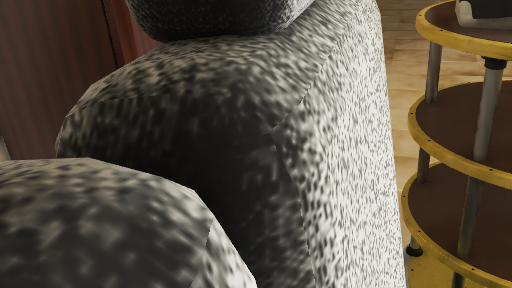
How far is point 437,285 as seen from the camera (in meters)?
1.19

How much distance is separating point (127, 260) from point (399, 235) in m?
0.55

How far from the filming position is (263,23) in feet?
0.85

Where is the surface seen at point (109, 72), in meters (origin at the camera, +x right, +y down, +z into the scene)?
(-0.347, -0.169, 1.061)

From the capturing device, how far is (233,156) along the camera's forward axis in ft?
0.65

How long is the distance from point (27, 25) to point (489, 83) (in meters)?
1.01

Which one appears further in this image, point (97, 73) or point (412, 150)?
point (412, 150)

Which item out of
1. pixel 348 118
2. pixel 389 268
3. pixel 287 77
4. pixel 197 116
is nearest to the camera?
pixel 197 116

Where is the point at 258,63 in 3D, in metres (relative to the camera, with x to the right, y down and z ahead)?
(0.001, -0.041, 0.229)

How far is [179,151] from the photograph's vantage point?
0.653 feet

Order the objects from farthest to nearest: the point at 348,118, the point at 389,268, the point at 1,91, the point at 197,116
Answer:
1. the point at 1,91
2. the point at 389,268
3. the point at 348,118
4. the point at 197,116

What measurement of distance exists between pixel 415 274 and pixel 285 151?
3.819ft

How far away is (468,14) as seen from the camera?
80.7 centimetres

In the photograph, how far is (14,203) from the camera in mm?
123

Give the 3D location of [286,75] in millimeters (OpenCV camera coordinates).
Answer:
(16, -36, 236)

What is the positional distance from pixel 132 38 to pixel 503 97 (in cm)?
91.0

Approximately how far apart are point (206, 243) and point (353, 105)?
0.21m

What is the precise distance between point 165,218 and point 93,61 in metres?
1.02

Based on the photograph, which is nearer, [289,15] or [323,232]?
[323,232]

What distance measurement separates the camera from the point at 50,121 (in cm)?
120.1

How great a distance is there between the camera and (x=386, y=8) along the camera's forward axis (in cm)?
507.9

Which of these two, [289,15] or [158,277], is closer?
[158,277]

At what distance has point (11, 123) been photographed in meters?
1.25
